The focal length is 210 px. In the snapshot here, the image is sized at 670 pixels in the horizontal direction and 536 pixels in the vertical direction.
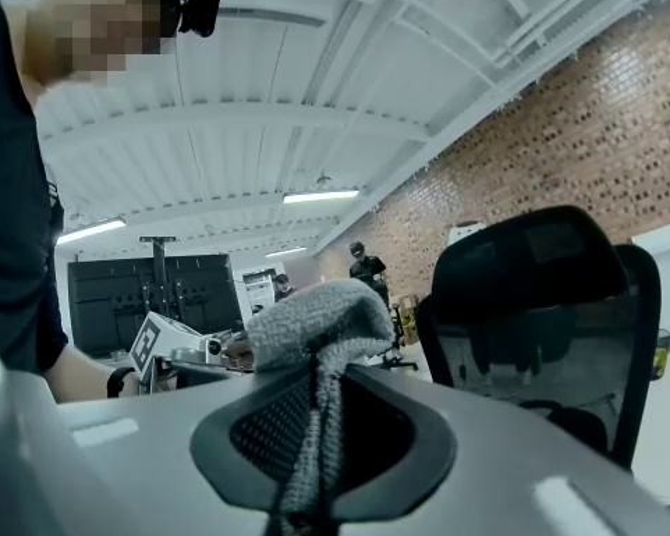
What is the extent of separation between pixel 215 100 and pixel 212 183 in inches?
50.90

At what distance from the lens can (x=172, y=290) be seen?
1.18 meters

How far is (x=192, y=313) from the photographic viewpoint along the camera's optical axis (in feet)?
4.22

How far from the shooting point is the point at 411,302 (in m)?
3.19

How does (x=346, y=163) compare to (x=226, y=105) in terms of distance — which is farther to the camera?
(x=346, y=163)

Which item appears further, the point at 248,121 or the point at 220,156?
the point at 220,156

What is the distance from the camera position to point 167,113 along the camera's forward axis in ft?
3.81

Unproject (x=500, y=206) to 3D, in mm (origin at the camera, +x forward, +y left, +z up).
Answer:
(1868, -1784, 638)

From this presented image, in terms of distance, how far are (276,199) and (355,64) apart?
2.27 m

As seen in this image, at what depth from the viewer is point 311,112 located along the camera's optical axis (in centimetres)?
170.1

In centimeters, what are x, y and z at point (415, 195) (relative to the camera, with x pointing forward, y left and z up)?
(284.9, -118.0, 104.6)

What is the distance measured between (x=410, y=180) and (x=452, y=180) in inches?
27.22

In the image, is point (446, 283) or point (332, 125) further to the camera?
point (332, 125)

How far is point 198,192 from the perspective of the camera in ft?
8.19

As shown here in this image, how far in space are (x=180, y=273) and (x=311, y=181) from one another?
8.092 ft

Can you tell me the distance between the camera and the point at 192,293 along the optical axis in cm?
132.2

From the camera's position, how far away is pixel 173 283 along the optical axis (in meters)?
1.20

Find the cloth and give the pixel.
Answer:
(309, 320)
